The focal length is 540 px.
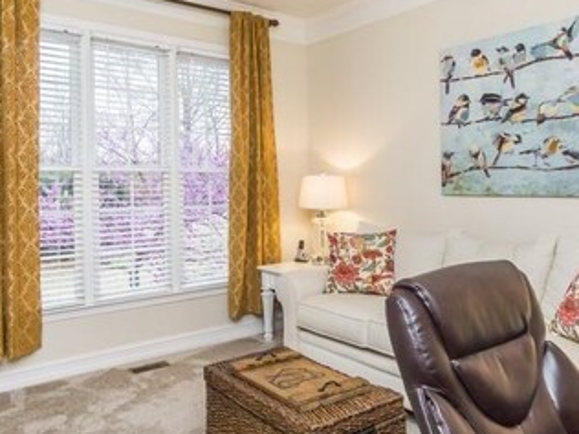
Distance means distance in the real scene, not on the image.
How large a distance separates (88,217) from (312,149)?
1976 mm

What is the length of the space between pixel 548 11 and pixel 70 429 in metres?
3.38

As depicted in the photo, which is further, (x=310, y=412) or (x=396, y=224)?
(x=396, y=224)

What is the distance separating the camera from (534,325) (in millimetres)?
1444

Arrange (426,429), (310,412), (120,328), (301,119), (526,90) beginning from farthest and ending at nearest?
(301,119)
(120,328)
(526,90)
(310,412)
(426,429)

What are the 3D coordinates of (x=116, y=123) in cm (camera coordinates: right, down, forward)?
(-119, -65, 371)

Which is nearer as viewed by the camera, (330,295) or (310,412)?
(310,412)

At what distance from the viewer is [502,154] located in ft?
10.7

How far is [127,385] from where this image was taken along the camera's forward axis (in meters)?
3.36

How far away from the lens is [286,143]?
4598mm

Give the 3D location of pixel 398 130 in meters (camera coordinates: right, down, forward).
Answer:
(0.79, -0.63, 3.93)

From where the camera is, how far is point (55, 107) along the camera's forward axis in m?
3.45

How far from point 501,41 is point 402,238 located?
4.42ft

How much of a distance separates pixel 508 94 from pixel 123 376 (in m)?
2.93

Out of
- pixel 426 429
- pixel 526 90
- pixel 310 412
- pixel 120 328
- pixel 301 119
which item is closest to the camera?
pixel 426 429

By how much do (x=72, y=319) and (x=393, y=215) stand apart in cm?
232

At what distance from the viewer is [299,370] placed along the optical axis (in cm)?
232

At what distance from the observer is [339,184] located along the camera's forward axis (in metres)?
4.16

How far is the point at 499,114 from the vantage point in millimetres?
3235

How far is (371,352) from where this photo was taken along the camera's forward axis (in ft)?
9.83

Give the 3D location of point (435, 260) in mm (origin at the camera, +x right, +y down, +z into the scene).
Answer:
(879, 259, 3309)

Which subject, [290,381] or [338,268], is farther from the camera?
[338,268]

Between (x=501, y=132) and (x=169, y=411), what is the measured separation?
8.12ft
